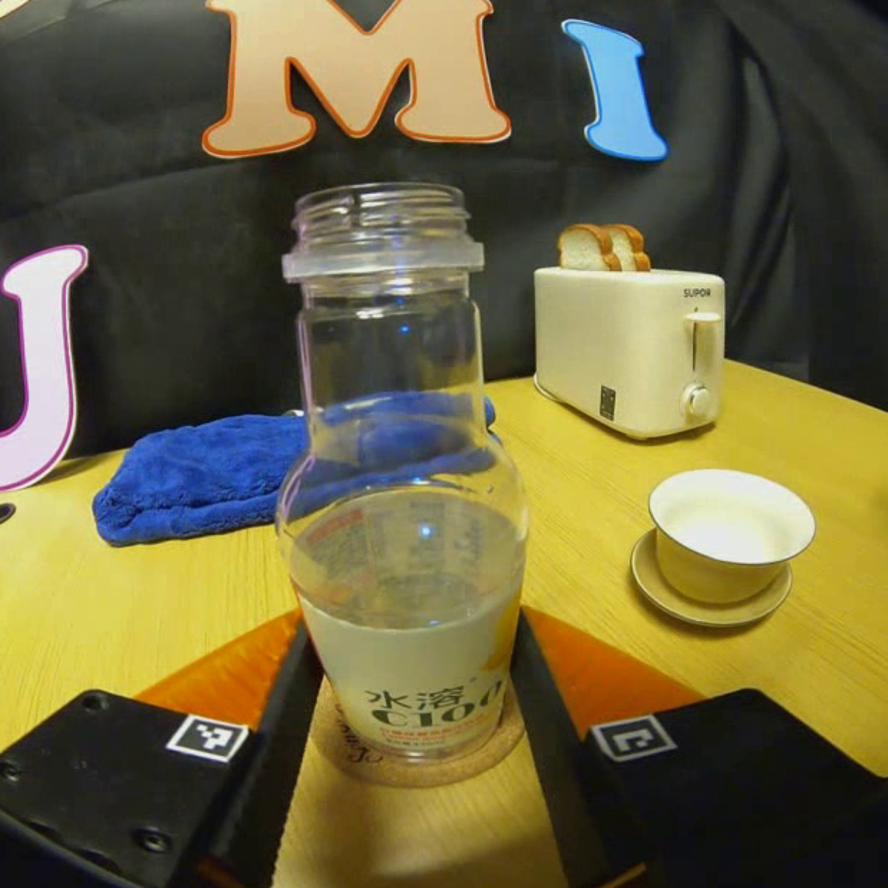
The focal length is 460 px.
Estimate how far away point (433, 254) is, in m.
0.080
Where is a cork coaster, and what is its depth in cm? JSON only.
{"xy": [352, 755], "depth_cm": 12.1}
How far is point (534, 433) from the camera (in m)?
0.406
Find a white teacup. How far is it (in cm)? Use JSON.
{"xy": [735, 525], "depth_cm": 18.2}
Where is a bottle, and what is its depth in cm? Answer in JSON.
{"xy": [402, 504], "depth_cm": 8.7}
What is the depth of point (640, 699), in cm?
7.6
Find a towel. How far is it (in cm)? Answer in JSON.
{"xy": [198, 475], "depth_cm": 30.7}
